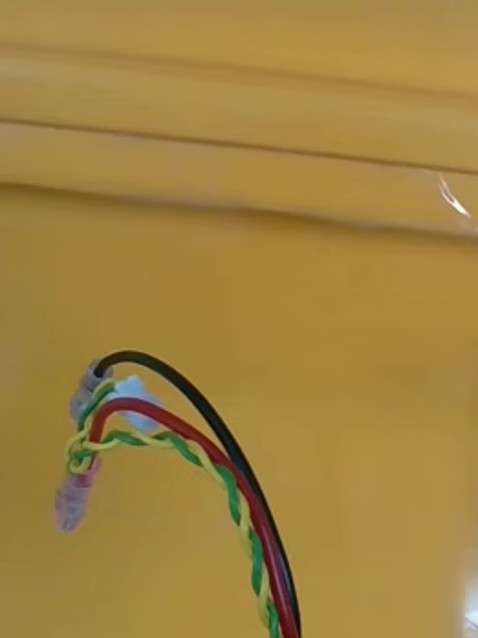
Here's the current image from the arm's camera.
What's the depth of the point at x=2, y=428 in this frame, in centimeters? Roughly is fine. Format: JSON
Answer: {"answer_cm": 29}
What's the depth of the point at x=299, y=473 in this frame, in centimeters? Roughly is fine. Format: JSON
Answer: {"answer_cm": 29}
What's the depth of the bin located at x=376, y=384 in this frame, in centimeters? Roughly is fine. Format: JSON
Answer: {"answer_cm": 27}
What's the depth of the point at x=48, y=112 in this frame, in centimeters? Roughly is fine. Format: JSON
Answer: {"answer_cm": 19}
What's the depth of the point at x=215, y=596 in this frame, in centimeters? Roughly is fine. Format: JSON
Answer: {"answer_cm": 31}
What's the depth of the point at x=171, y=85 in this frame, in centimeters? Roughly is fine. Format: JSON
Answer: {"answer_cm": 19}
